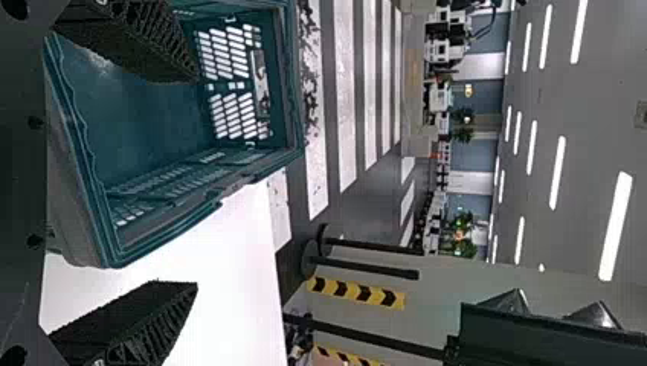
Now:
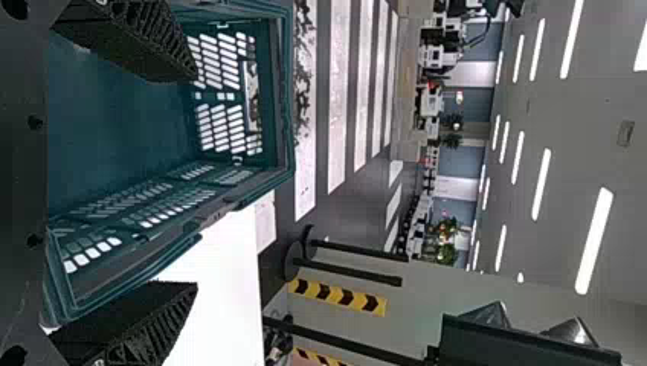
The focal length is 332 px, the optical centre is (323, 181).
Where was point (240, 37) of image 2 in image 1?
[246, 28]
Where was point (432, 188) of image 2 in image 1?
[446, 183]
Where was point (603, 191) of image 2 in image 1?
[622, 175]
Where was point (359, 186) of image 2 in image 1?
[371, 184]
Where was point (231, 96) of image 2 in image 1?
[241, 85]
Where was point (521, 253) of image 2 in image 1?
[541, 245]
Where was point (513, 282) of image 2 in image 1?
[533, 271]
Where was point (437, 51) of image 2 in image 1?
[442, 45]
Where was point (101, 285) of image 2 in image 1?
[139, 237]
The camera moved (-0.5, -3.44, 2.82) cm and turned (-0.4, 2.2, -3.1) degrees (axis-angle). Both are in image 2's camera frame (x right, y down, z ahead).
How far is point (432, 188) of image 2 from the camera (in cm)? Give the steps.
Match in image 1: (446, 183)
Lens distortion: small
With the camera's turn undone = (446, 183) rotated by (0.4, -2.2, 3.1) degrees = (431, 187)
Parallax in x = 431 - 432 = -1 px, too small to triangulate
Depth ≈ 1410.8 cm
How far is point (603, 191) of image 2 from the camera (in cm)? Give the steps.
Match in image 1: (622, 175)
Lens distortion: small
With the camera's turn undone = (622, 175) rotated by (0.4, -2.2, 3.1) degrees = (600, 188)
Parallax in x = 600 - 603 = -3 px, too small to triangulate
Depth ≈ 343.1 cm
